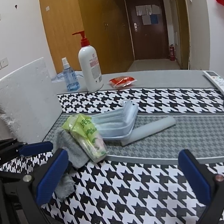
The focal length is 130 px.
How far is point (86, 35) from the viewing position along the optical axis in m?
1.29

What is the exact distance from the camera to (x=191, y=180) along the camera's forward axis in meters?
0.07

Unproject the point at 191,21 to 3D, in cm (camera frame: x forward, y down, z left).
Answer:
(121.7, -121.6, -102.4)

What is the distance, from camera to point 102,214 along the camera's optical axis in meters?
0.12

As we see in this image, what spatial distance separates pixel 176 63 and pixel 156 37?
3.054 ft

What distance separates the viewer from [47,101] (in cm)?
29.1

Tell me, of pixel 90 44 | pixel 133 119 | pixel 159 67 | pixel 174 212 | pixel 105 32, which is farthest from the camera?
pixel 159 67

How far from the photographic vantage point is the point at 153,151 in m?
0.19

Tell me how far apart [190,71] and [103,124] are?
16.32 inches

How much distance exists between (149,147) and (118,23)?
2.85 m

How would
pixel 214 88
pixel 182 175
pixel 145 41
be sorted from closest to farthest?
1. pixel 182 175
2. pixel 214 88
3. pixel 145 41

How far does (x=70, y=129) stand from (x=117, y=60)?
92.74 inches

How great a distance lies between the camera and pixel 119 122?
0.20m

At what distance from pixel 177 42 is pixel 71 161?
10.890 ft

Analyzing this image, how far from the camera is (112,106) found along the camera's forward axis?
0.32 m

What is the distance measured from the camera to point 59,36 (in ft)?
4.43

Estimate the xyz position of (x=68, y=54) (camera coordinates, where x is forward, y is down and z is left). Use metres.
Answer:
(1.473, -0.707, 0.552)

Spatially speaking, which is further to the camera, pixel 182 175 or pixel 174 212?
pixel 182 175

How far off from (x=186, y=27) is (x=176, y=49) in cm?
95.6

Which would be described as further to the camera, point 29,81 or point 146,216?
point 29,81

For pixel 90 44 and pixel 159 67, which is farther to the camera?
pixel 159 67

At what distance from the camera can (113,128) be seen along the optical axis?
0.20 meters

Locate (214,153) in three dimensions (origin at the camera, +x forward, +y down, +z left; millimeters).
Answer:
(149, 64, -153)
